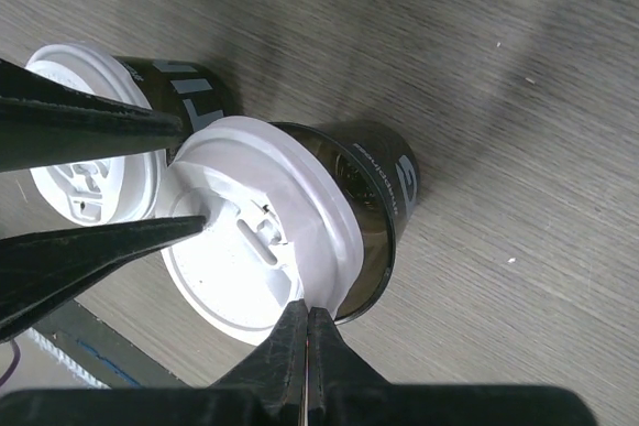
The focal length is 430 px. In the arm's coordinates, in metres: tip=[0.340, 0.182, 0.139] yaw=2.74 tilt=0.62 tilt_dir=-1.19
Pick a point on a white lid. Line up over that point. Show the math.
White lid: pixel (237, 271)
Spot straight below the gripper: (407, 211)
Offset right in the image ≈ -0.031 m
Offset up in the image ≈ 0.007 m (as if seen from straight overhead; perspective puts the point's pixel below the landing spot)
Image right, in the arm's axes = (cos(yaw), sin(yaw)) = (cos(2.74), sin(2.74)) = (-0.920, 0.391)
Image up, in the arm's axes = (-sin(yaw), cos(yaw)) = (-0.391, -0.920)
Move = offset right × image right + offset up × image up = -0.031 × (-0.920, 0.391) + 0.007 × (-0.391, -0.920) = (0.026, -0.019) m
Target = tip + move = (0.340, 0.182) + (0.026, -0.019) = (0.366, 0.163) m
Distance to move = √(0.026² + (-0.019)²) = 0.032 m
Lined up to begin with (within 0.02 m)? 0.032 ≥ 0.02, so no
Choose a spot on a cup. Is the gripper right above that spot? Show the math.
Cup: pixel (91, 192)
Spot straight below the gripper: (407, 211)
Offset right in the image ≈ -0.139 m
Offset up in the image ≈ 0.017 m
Image right, in the arm's axes = (cos(yaw), sin(yaw)) = (cos(2.74), sin(2.74)) = (-0.920, 0.391)
Image up, in the arm's axes = (-sin(yaw), cos(yaw)) = (-0.391, -0.920)
Move = offset right × image right + offset up × image up = -0.139 × (-0.920, 0.391) + 0.017 × (-0.391, -0.920) = (0.121, -0.070) m
Target = tip + move = (0.340, 0.182) + (0.121, -0.070) = (0.461, 0.112) m
Distance to move = √(0.121² + (-0.070)²) = 0.140 m
Lined up (within 0.02 m)? 0.140 ≥ 0.02, so no
